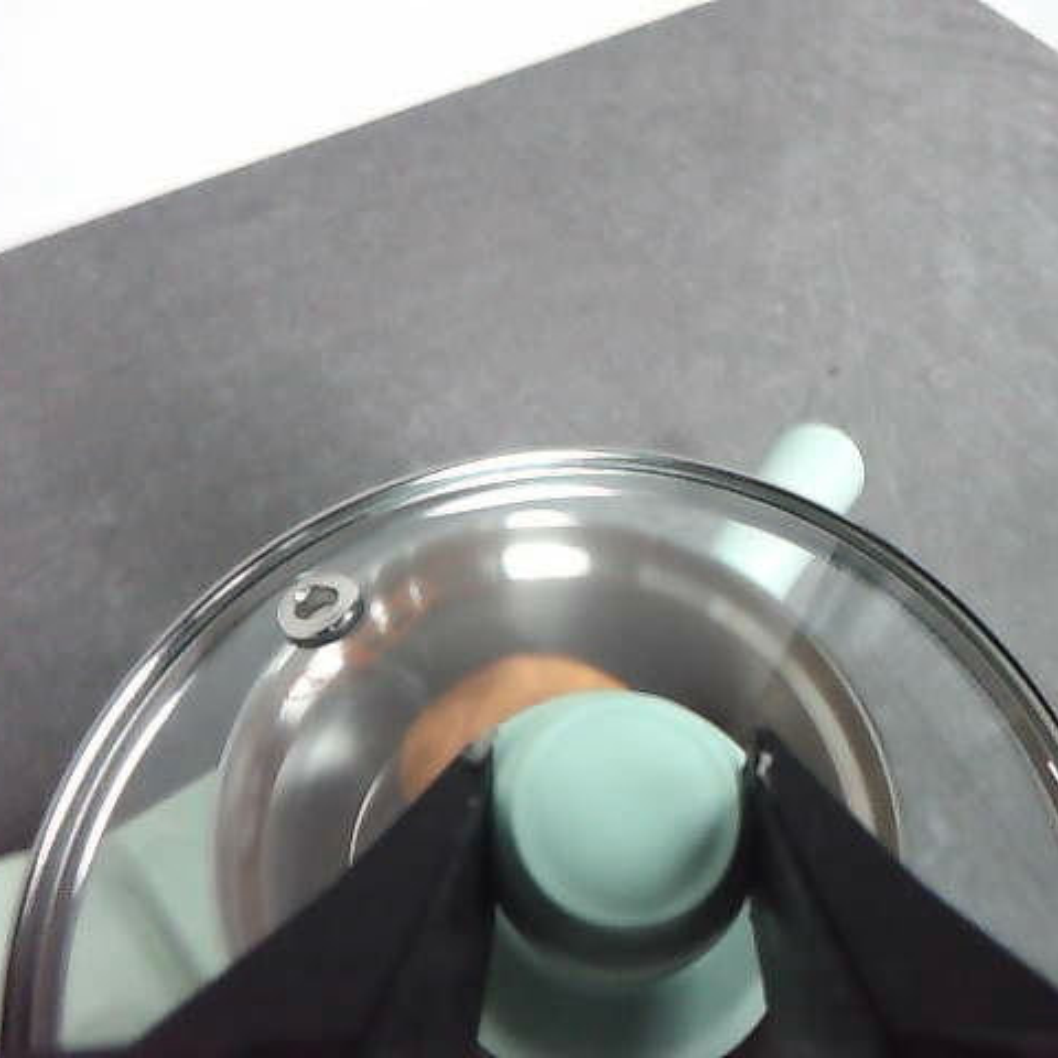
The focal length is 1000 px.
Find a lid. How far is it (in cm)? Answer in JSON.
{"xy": [474, 594], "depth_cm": 18.5}
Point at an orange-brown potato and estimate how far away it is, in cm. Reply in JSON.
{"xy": [519, 682], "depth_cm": 18.2}
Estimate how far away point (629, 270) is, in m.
0.533
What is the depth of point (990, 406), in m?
0.512
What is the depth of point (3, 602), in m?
0.384
